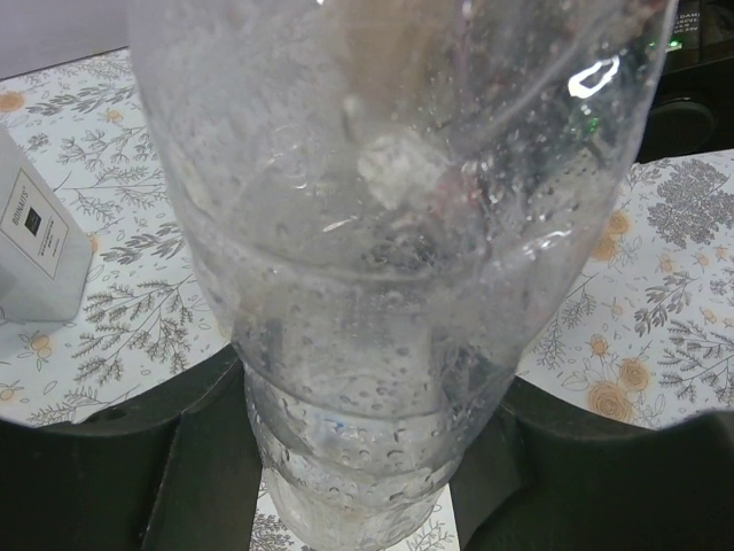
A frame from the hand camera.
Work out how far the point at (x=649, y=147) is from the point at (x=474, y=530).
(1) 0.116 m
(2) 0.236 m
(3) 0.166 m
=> 2
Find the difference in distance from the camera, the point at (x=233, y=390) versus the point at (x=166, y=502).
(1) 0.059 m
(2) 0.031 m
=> 2
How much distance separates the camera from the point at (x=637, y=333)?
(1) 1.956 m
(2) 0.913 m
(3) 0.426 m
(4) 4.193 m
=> 3
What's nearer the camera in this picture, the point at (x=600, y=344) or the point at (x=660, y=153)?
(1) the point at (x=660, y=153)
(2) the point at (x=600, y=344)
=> 1
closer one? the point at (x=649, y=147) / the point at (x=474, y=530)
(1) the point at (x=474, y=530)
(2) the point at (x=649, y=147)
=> 1
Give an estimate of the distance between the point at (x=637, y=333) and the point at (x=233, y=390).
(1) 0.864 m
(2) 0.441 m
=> 2
